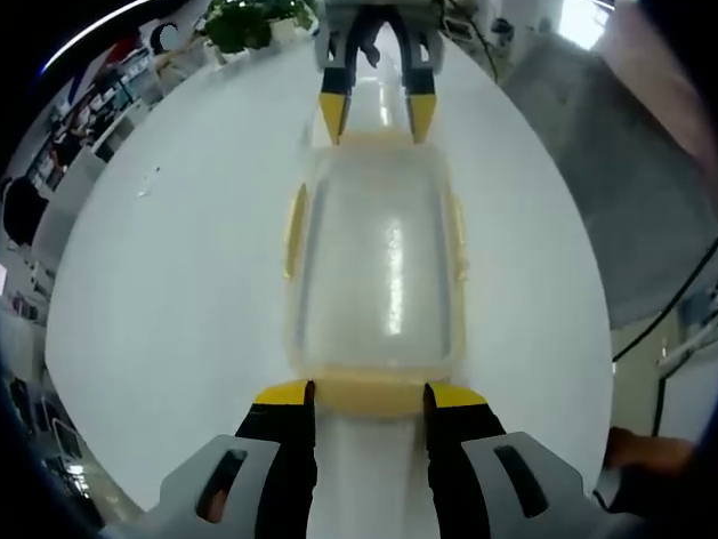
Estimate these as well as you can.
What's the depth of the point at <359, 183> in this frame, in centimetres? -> approx. 20.5cm
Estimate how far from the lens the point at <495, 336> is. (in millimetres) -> approx. 144mm
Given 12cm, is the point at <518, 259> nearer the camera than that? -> no
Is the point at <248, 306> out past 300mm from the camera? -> no
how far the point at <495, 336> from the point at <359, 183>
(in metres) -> approx. 0.166m
